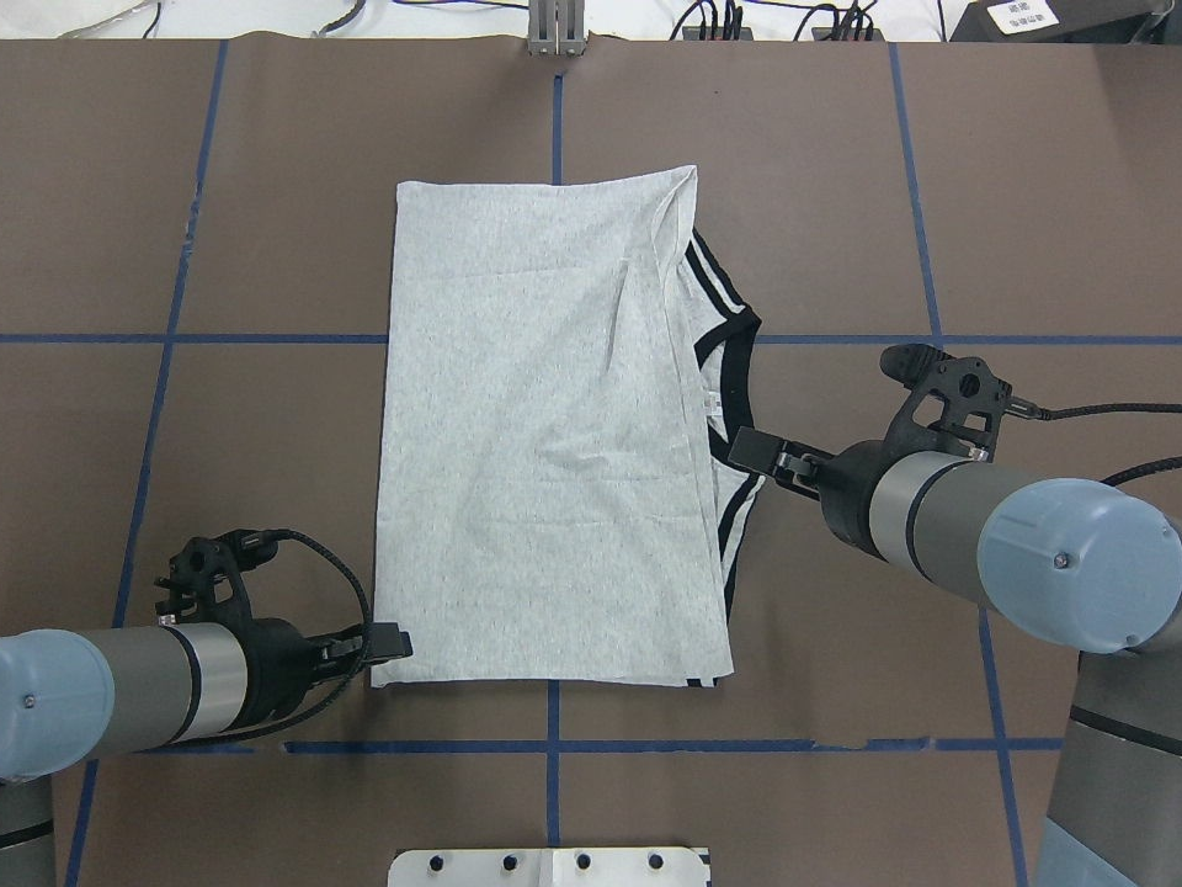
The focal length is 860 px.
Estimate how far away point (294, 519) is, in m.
0.828
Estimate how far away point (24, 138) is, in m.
0.981
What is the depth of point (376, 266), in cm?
93.1
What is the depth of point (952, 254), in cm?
93.7
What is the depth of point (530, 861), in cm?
70.6
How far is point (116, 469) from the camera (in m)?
0.844
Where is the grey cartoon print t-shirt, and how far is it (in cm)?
(560, 505), 82.7 cm
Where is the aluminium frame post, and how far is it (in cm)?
(554, 27), 99.2 cm
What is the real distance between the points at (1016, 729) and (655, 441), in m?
0.414
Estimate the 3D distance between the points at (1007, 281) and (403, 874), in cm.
83.5
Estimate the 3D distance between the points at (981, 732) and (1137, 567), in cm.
44.2
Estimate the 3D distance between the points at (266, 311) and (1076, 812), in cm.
81.3
